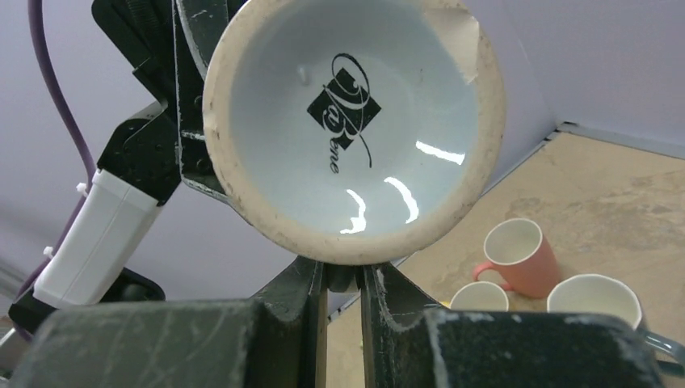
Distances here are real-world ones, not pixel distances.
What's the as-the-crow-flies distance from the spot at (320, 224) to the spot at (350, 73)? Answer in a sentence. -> The vector from the spot at (320, 224) to the spot at (350, 73) has a length of 0.04 m.
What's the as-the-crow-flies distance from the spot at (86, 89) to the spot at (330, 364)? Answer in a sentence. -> The vector from the spot at (86, 89) to the spot at (330, 364) has a length of 0.64 m.
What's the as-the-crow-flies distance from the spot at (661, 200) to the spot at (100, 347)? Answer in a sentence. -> The vector from the spot at (661, 200) to the spot at (100, 347) has a length of 0.68 m.
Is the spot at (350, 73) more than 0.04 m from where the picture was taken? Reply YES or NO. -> YES
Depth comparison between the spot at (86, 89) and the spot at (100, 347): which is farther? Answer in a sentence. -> From the camera's viewpoint, the farther of the spot at (86, 89) and the spot at (100, 347) is the spot at (86, 89).
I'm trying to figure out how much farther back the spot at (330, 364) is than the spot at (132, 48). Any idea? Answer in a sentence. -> Along the optical axis, the spot at (330, 364) is offset behind the spot at (132, 48) by 0.45 m.
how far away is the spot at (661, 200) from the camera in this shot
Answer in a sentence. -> The camera is separated from the spot at (661, 200) by 0.51 m.
